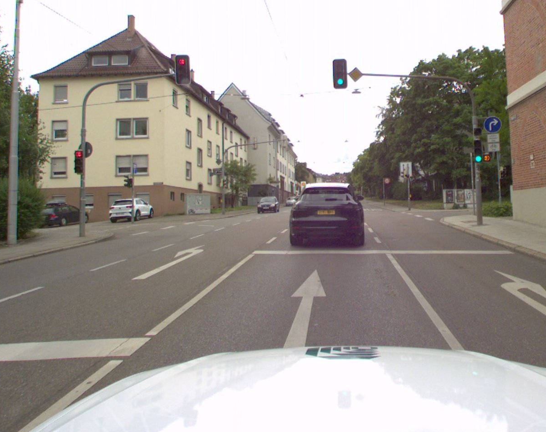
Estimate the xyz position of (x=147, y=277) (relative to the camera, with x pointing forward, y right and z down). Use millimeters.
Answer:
(8454, -2176, 1066)

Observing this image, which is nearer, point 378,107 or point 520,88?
point 520,88

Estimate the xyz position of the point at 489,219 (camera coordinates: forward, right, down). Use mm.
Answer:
(16093, 8417, 166)

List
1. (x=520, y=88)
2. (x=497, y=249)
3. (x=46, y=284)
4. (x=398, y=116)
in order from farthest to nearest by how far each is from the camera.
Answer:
(x=398, y=116)
(x=520, y=88)
(x=497, y=249)
(x=46, y=284)

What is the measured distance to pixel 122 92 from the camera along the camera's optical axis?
39100 millimetres

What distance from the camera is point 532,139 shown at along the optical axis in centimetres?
1329

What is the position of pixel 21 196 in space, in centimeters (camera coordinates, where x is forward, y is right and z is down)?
(1597, -815, -73)

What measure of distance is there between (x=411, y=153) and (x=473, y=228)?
24.7 m

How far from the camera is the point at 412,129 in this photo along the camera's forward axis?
38.4 meters

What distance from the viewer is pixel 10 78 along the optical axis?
61.2ft

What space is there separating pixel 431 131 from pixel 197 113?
2269 cm

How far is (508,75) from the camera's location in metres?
15.0

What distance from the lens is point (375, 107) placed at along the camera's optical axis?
4985 centimetres

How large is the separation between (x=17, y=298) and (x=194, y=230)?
486 inches

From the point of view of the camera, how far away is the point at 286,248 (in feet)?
36.7

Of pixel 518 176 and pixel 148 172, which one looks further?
pixel 148 172

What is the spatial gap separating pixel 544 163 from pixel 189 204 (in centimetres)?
2791

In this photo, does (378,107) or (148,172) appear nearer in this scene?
(148,172)

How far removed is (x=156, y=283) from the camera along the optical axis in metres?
7.65

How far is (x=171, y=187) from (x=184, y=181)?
2.86 metres

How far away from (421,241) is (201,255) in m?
5.90

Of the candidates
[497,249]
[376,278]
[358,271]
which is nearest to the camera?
[376,278]

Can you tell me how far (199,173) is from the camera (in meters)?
43.8
